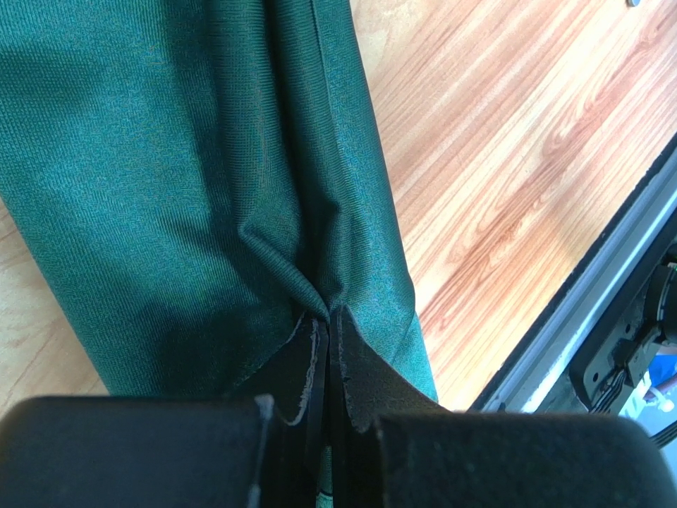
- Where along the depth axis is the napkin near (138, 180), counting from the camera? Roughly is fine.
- 12 centimeters.
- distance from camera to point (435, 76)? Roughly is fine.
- 17 centimeters.
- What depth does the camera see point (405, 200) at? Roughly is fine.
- 18 centimeters.
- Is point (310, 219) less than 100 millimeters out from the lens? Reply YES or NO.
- NO.
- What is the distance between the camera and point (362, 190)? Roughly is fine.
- 15 centimeters.
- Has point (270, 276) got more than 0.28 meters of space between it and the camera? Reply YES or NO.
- NO.
